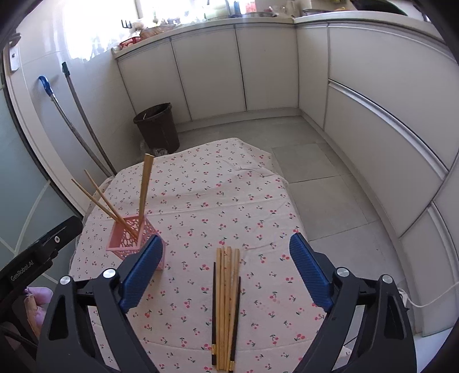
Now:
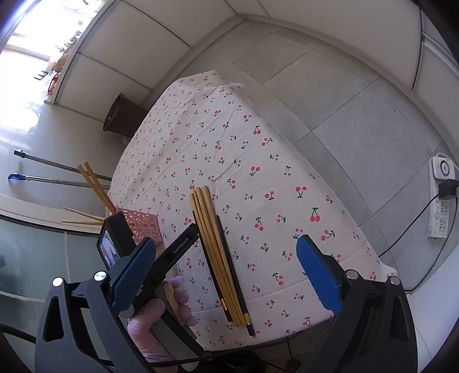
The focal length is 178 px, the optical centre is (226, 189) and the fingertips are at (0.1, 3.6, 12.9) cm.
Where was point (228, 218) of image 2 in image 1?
[248, 283]
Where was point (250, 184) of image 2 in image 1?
[277, 265]
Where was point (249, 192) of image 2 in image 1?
[274, 271]
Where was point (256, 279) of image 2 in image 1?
[255, 336]
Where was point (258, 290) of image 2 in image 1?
[253, 344]
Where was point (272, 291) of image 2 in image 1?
[264, 347]
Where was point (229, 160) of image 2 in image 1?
[266, 240]
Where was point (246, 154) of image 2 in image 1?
[282, 243]
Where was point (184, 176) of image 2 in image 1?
[217, 229]
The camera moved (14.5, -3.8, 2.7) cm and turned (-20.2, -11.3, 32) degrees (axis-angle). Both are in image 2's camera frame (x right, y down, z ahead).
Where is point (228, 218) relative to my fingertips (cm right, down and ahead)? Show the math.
In image 1: (248, 283)
Lens distortion: too large to triangulate
Depth ~ 26.4 cm
Right of the camera = (x - centre x) * depth / focal length = (228 - 226) * 26.4 / 178 = 0.3 cm
Down from the camera = (y - centre y) * depth / focal length = (218 - 189) * 26.4 / 178 = 4.3 cm
From the fingertips = (right, down, depth) - fingertips = (0.3, 4.3, 26.4) - (0.1, 3.6, 12.9) = (0.2, 0.7, 13.5) cm
If I closed now, would that point be between the fingertips? no
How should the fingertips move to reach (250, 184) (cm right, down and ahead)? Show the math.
In image 1: (277, 265)
Lens distortion: too large to triangulate
Depth ~ 25.4 cm
Right of the camera = (x - centre x) * depth / focal length = (250 - 226) * 25.4 / 178 = 3.4 cm
Down from the camera = (y - centre y) * depth / focal length = (184 - 189) * 25.4 / 178 = -0.7 cm
From the fingertips = (right, down, depth) - fingertips = (3.4, -0.7, 25.4) - (0.1, 3.6, 12.9) = (3.3, -4.3, 12.5) cm
If I closed now, would that point be between the fingertips? no
